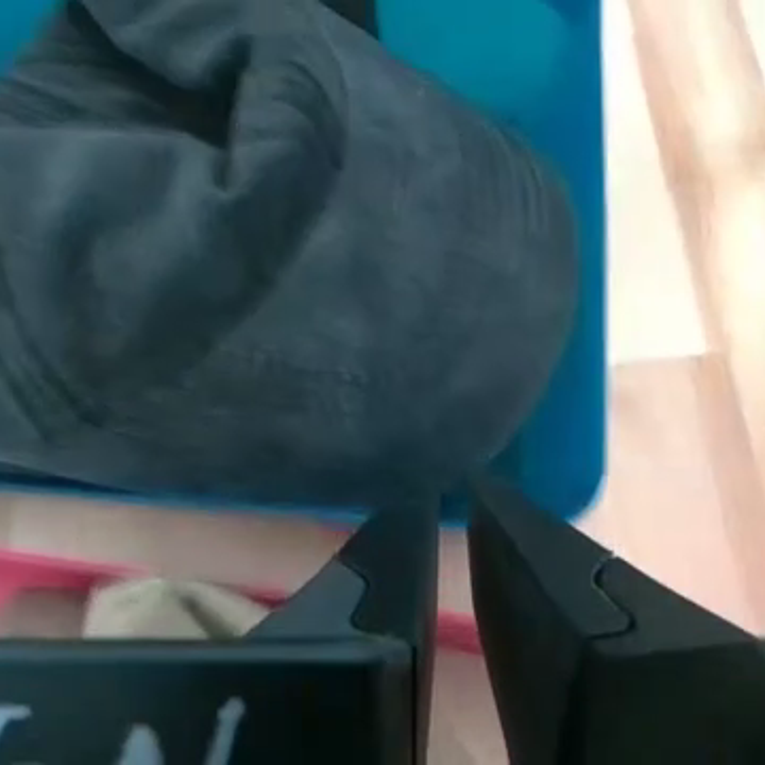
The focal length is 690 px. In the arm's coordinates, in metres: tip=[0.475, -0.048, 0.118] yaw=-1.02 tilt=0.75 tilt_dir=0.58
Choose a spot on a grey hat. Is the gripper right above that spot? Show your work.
Grey hat: pixel (173, 253)
Where the gripper would land: (438, 593)
Offset right in the picture ≈ -0.056 m
Offset up in the picture ≈ 0.056 m
Picture right, in the arm's axes = (cos(yaw), sin(yaw)) = (cos(-1.02), sin(-1.02)) = (0.523, -0.852)
Picture up, in the arm's axes = (-sin(yaw), cos(yaw)) = (0.852, 0.523)
Move = offset right * picture right + offset up * picture up = -0.056 * (0.523, -0.852) + 0.056 * (0.852, 0.523) = (0.018, 0.077) m
New position = tip + move = (0.475, -0.048) + (0.018, 0.077) = (0.493, 0.029) m
Length of the move = sqrt(0.018^2 + 0.077^2) = 0.079 m
Lined up (within 0.02 m)? 0.079 >= 0.02, so no
